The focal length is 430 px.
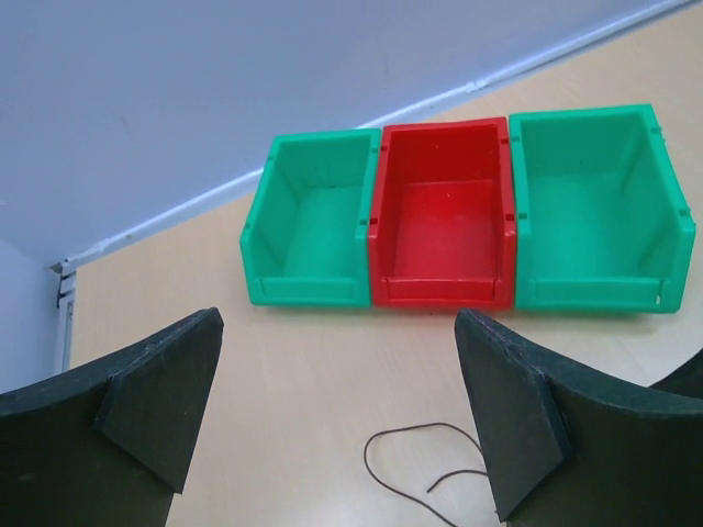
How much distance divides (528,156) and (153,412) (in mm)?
423

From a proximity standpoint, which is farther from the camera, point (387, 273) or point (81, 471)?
point (387, 273)

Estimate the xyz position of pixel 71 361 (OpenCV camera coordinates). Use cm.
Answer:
(-31.1, 10.1, 46.8)

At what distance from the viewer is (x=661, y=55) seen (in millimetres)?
514

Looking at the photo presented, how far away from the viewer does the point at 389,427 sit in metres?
0.355

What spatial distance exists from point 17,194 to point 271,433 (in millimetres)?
407

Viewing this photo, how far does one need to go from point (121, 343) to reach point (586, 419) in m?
0.496

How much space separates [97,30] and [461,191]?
0.385 m

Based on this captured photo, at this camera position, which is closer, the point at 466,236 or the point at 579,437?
the point at 579,437

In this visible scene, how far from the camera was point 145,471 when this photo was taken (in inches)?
3.83

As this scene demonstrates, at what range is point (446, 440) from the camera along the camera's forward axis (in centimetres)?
34.0

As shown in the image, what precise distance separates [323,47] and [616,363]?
1.398 feet

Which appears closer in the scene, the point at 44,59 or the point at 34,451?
the point at 34,451

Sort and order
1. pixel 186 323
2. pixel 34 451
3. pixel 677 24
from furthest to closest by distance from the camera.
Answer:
pixel 677 24 → pixel 186 323 → pixel 34 451

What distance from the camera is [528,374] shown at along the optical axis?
0.091 meters

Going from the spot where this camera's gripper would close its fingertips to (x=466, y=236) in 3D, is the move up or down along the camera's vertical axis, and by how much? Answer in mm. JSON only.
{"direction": "up", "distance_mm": 50}

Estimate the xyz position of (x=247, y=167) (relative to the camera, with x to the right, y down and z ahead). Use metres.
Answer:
(-0.141, -0.135, 0.564)

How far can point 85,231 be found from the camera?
55.7 cm

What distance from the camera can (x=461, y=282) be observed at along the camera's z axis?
0.361 metres

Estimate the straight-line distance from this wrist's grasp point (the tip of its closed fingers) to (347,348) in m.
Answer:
0.259

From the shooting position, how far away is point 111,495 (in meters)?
0.084

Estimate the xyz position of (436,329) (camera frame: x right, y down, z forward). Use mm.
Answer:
(75, 55, 391)

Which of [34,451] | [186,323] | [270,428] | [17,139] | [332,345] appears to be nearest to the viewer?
[34,451]

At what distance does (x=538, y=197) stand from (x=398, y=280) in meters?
0.185

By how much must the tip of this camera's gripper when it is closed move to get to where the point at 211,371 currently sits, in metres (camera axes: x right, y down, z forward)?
(-0.041, 0.017, -0.008)

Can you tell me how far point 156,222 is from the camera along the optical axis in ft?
1.872

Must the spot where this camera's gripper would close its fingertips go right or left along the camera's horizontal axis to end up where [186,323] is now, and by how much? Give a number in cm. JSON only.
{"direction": "left", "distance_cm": 4.3}
